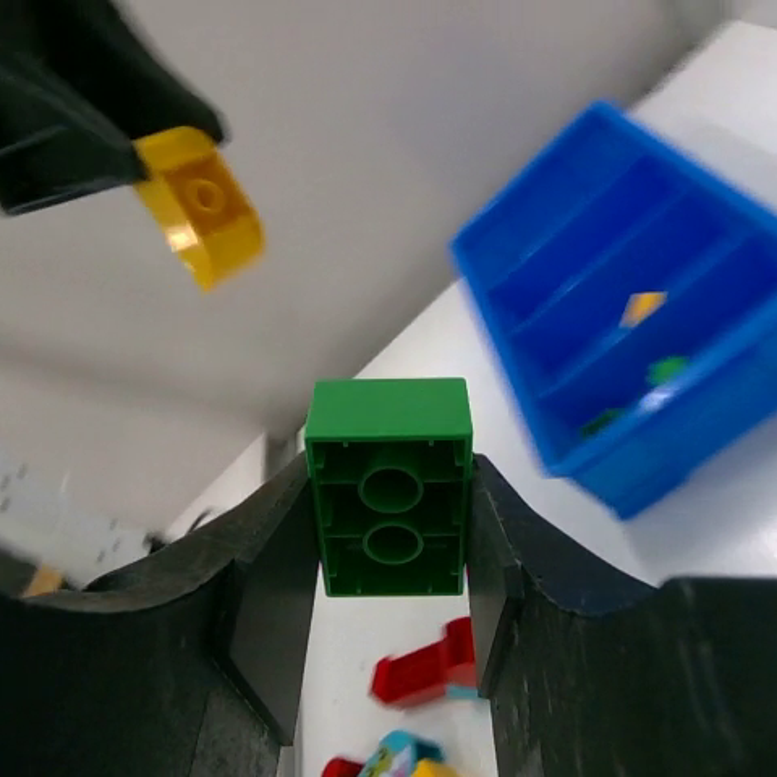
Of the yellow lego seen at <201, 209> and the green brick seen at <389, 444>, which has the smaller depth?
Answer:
The green brick.
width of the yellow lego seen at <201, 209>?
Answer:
Around 35 mm.
